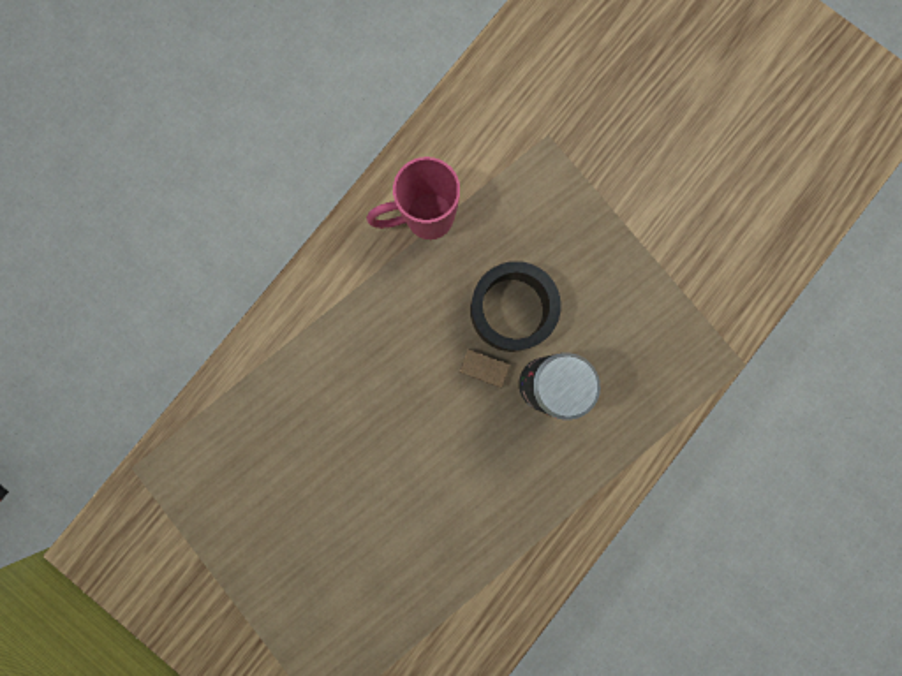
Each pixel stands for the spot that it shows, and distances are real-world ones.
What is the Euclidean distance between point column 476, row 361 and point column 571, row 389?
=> 5.4 inches.
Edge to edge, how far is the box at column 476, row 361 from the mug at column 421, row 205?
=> 5.5 inches.
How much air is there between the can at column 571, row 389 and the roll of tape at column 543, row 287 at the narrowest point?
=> 0.6 inches.
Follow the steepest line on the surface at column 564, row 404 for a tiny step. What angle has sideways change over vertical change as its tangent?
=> 90°.
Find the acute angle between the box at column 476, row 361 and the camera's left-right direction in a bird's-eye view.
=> 21°.
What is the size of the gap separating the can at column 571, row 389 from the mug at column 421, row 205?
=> 7.1 inches.
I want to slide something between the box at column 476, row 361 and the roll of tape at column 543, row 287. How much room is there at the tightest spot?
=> 0.5 inches.
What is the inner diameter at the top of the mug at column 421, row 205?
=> 2.6 inches.
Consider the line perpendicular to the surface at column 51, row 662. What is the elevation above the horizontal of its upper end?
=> 0°.
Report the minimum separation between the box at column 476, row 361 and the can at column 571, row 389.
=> 0.7 inches.
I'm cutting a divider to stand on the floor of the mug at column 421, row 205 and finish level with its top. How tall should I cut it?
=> 3.5 inches.
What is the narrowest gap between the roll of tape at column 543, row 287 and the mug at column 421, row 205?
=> 2.7 inches.
